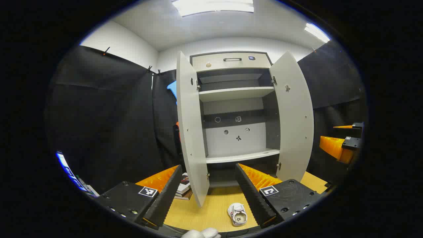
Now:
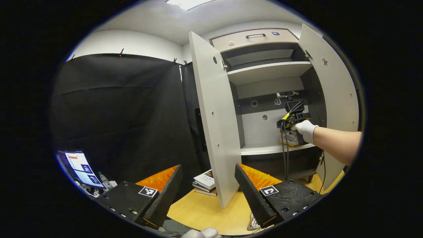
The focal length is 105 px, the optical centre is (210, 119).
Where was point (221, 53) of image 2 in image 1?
[197, 72]
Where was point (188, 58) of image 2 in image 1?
[163, 67]
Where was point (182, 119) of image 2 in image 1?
[149, 128]
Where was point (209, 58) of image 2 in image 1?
[188, 79]
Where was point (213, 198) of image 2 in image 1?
[187, 201]
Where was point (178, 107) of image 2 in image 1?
[145, 116]
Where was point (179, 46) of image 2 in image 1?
[157, 52]
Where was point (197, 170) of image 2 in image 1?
hidden
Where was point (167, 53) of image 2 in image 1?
[144, 58]
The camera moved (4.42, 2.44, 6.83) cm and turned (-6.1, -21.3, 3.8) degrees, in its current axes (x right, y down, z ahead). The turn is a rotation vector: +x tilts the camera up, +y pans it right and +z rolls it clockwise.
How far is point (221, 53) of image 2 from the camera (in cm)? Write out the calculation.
In image 1: (197, 72)
Lens distortion: too large to triangulate
Depth ≈ 45.8 cm
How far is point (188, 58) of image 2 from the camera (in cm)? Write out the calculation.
In image 1: (163, 67)
Lens distortion: too large to triangulate
Depth ≈ 151.8 cm
